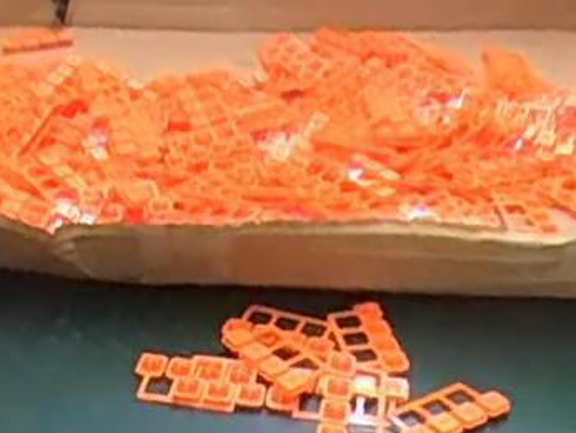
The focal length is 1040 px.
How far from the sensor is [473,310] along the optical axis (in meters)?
0.524

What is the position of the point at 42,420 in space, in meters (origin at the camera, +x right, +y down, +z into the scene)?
(-0.112, 0.093, 0.466)

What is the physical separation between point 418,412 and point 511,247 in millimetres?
90

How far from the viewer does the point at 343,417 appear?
44.6 centimetres

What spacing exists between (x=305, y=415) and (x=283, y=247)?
0.090 m

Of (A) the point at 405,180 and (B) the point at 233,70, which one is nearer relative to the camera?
(A) the point at 405,180

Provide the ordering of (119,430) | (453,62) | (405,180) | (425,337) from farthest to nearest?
(453,62) → (405,180) → (425,337) → (119,430)

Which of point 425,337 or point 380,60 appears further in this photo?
point 380,60

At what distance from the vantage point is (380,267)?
20.20 inches

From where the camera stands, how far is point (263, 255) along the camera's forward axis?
0.504 metres

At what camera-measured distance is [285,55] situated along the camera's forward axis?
2.549ft

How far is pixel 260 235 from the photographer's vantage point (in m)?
0.486

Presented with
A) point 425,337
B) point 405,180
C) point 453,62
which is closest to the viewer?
point 425,337

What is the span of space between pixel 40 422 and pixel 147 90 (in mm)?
298

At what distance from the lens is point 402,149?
24.78 inches

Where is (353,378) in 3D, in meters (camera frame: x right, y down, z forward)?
(0.029, 0.072, 0.457)

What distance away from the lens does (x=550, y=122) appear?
0.663 m

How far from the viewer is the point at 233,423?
448mm

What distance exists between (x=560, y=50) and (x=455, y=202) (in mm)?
233

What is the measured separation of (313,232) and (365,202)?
94 mm

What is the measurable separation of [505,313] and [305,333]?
103 millimetres

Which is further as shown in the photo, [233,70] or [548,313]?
[233,70]

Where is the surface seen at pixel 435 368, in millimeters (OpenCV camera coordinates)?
(72, 75, 509)
